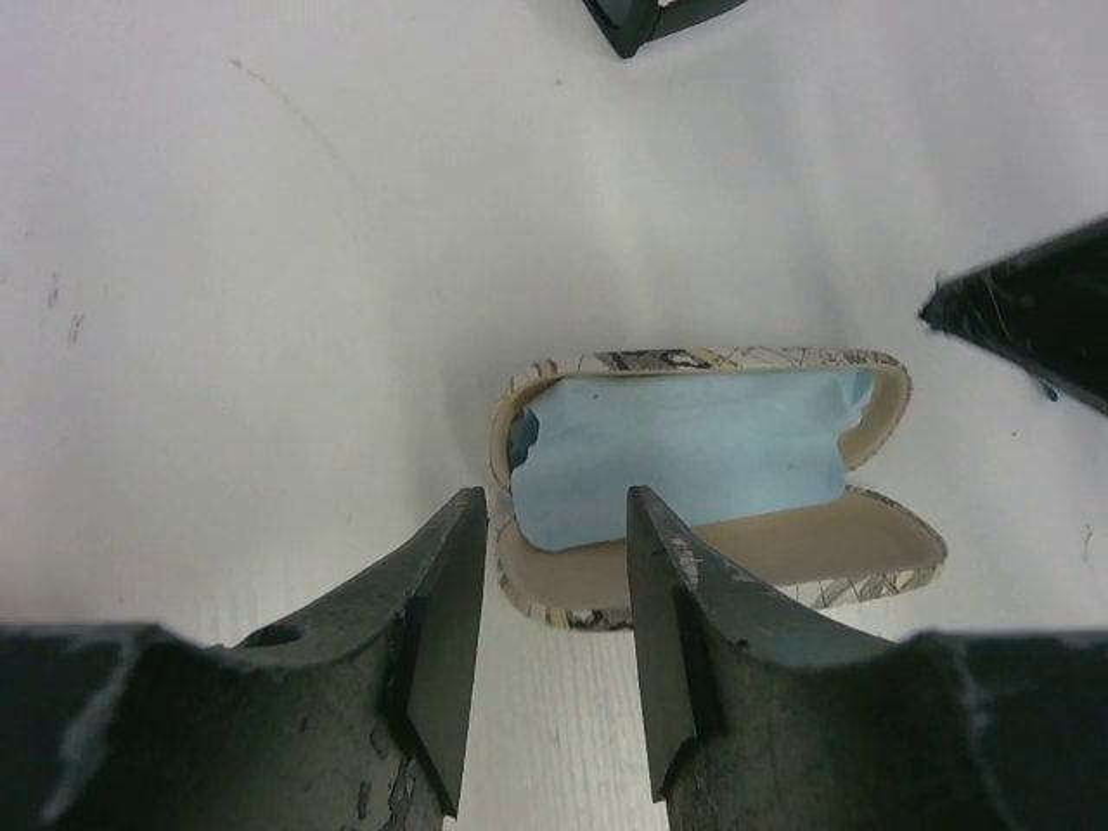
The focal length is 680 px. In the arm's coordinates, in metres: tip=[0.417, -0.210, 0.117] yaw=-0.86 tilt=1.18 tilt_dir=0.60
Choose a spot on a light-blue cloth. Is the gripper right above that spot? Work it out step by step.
Light-blue cloth: at (729, 445)
Spot straight below the gripper: (489, 544)
Error right in the picture ≈ 0.086 m
Error up in the picture ≈ 0.035 m
Picture right, in the arm's axes = (cos(yaw), sin(yaw)) = (cos(-0.86), sin(-0.86)) = (0.652, -0.758)
Picture up, in the arm's axes = (-sin(yaw), cos(yaw)) = (0.758, 0.652)
Move = error right × picture right + error up × picture up = 0.086 × (0.652, -0.758) + 0.035 × (0.758, 0.652) = (0.083, -0.042) m
New position = tip + move = (0.417, -0.210) + (0.083, -0.042) = (0.500, -0.252) m
Distance to move = √(0.083² + (-0.042)²) = 0.093 m
Lined up (within 0.02 m)? 0.093 ≥ 0.02, so no
